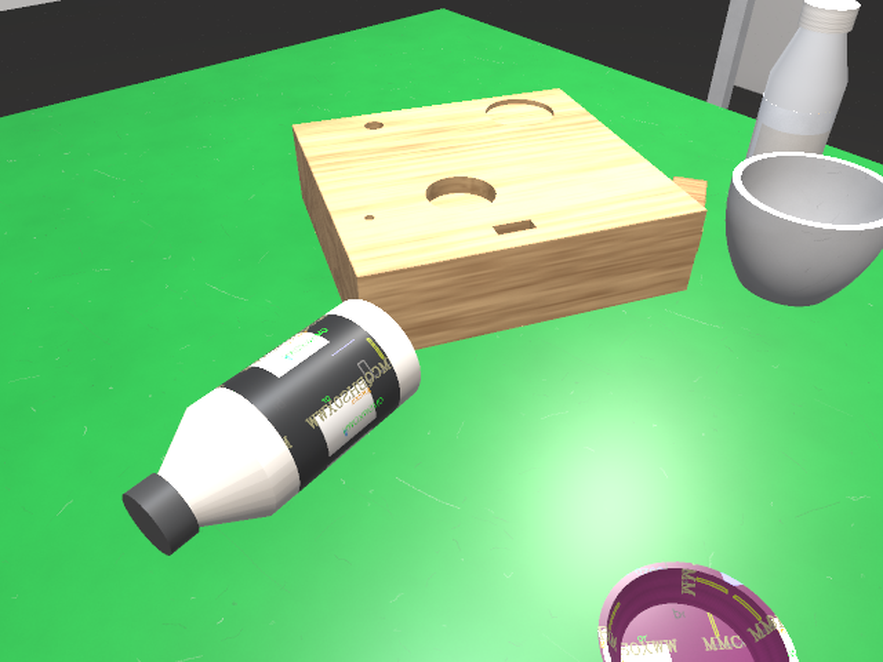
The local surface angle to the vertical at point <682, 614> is 90°.
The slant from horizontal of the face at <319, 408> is 50°.
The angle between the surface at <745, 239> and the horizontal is 80°.
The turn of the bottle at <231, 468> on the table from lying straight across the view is 51°.
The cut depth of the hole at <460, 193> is 0.4 in.
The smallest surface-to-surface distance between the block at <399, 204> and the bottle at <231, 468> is 0.5 in.
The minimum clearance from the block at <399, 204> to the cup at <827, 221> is 0.7 in.
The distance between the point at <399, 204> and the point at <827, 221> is 10.5 in.
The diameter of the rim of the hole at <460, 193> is 1.6 in.
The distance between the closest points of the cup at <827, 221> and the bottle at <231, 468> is 8.2 in.
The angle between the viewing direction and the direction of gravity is 50°.
